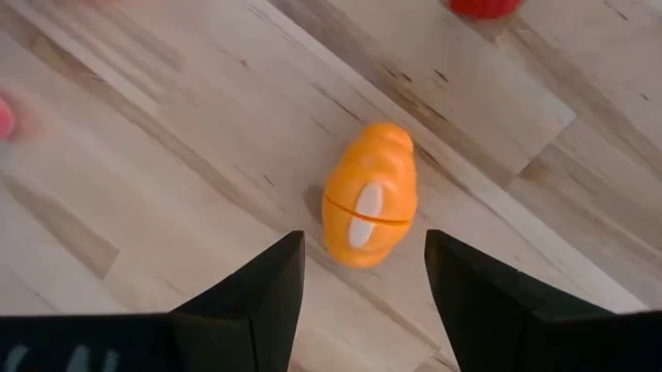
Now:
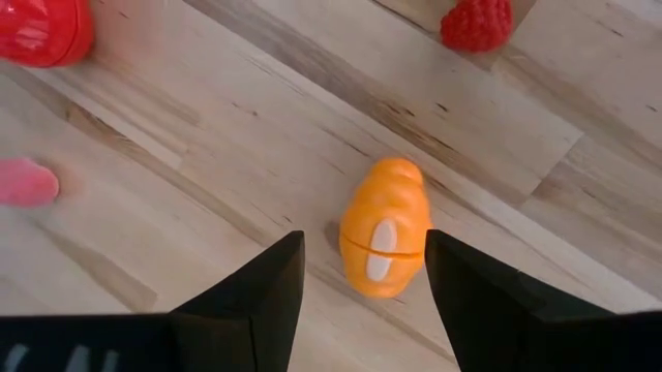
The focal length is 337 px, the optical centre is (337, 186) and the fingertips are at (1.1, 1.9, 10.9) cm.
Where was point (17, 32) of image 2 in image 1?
out of view
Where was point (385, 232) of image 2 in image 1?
[371, 196]
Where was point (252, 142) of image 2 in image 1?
[238, 93]
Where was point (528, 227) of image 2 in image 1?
[512, 209]
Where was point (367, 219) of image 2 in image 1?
[354, 182]
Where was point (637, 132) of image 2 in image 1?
[628, 119]
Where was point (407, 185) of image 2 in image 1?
[397, 151]
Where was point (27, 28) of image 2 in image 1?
out of view
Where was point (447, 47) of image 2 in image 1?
[454, 11]
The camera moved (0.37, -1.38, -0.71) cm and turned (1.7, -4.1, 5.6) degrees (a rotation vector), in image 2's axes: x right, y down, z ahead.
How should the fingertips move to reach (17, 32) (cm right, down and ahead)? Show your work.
In image 1: out of view, so can't triangulate
Depth ≈ 16.0 cm
Right of the camera ≈ -15.4 cm
Down from the camera ≈ -7.4 cm
From the fingertips = (right, down, depth) − fingertips = (-15.4, -7.4, 16.0) − (1.1, 1.9, 10.9) = (-16.5, -9.3, 5.1) cm
If I closed now, would that point be between the fingertips? no
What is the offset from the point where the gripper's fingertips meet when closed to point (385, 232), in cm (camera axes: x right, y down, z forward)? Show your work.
In image 1: (371, 196)
Lens distortion: small
Corrected for the turn = (371, 196) rotated by (-1.7, 4.1, -5.6) degrees = (397, 202)
Shift in y = 202 − 232 = -30 px
Pixels from centre = 202 − 186 = 16 px
Depth = (focal length × move down − pixels from centre × move ahead) / shift = (337 × (-1.38) − 16 × (-0.71)) / (-30) = (-465.06 − (-11.36)) / (-30) = -453.7 / (-30) = 15.1 cm
Right of the camera = (x − centre x) × depth / focal length = (385 − 337) × 15.1 / 337 = 2.2 cm
Down from the camera = (y − centre y) × depth / focal length = (232 − 186) × 15.1 / 337 = 2.1 cm
From the fingertips = (right, down, depth) − fingertips = (2.2, 2.1, 15.1) − (1.1, 1.9, 10.9) = (1.1, 0.2, 4.2) cm
If I closed now, would that point be between the fingertips? no
